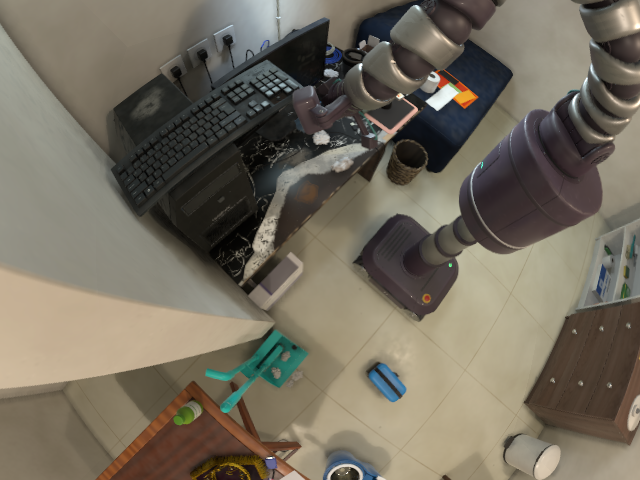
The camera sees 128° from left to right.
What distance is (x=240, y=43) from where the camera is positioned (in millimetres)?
876

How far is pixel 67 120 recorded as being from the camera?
44.8cm

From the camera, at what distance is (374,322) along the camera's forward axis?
5.116 feet

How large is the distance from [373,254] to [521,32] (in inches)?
87.53

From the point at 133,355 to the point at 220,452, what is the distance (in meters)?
0.70

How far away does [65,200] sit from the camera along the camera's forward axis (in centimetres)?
20.2

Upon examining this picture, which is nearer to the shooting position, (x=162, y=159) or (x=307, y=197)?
(x=162, y=159)

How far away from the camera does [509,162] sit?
538mm

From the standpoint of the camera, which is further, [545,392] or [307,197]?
[545,392]

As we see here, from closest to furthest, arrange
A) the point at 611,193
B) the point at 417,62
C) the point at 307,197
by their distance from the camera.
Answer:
the point at 417,62 < the point at 307,197 < the point at 611,193

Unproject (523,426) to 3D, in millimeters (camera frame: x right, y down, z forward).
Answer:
(1460, 1338, 1368)

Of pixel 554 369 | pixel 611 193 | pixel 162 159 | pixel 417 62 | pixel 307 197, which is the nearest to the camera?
pixel 417 62

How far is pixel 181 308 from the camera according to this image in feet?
1.02

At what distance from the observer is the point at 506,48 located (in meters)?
1.69

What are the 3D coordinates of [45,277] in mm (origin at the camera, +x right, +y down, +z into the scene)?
(-154, 21, 106)

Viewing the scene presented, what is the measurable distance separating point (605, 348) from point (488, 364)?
828 millimetres

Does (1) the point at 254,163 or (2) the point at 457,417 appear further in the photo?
(2) the point at 457,417

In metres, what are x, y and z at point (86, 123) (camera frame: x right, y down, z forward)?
(-0.705, -0.352, 0.608)

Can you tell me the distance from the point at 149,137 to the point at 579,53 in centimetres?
274.9

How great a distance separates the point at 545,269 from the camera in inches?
67.97

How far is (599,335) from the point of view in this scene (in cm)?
114.2

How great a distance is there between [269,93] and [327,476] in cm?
158.9

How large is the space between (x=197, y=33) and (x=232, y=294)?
0.90 m
